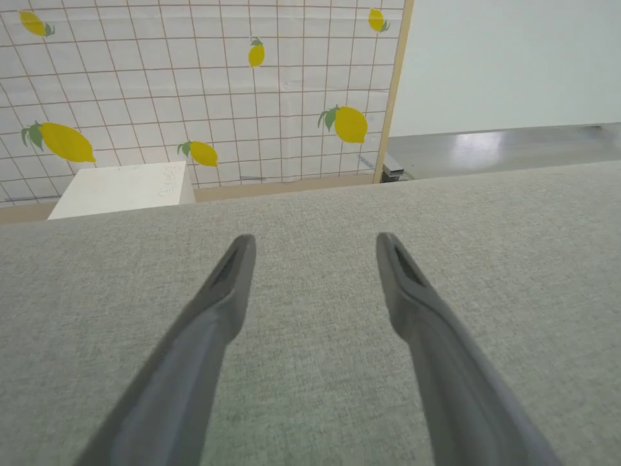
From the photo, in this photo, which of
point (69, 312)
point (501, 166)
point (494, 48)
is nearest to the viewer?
point (69, 312)

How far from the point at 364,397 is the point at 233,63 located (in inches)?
24.24

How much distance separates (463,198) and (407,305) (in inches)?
7.20

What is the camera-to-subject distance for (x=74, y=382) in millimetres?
116

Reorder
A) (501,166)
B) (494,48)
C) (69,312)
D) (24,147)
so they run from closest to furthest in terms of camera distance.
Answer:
1. (69,312)
2. (24,147)
3. (494,48)
4. (501,166)

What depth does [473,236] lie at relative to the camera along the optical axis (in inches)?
7.67

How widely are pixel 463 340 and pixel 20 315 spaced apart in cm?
18.1

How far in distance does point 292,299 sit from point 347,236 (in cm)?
6.0

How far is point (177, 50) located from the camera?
537mm

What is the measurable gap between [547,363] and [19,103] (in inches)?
31.17

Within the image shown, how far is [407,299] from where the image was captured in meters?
0.081

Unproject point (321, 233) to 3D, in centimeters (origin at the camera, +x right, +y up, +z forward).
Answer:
(0.6, 0.0, 19.4)

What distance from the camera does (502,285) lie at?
0.534 feet

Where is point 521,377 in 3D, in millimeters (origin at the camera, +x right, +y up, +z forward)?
(83, -57, 125)

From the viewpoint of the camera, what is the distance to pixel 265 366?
0.409ft

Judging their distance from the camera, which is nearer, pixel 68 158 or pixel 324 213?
pixel 324 213

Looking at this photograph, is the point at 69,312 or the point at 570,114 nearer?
the point at 69,312

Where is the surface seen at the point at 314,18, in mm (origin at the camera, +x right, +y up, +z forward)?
(7, 394, 557)

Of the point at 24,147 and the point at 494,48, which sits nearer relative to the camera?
the point at 24,147

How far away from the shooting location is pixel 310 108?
66.6cm

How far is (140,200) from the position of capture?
0.565m

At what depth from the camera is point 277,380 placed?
0.396 ft

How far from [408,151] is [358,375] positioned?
1.034m
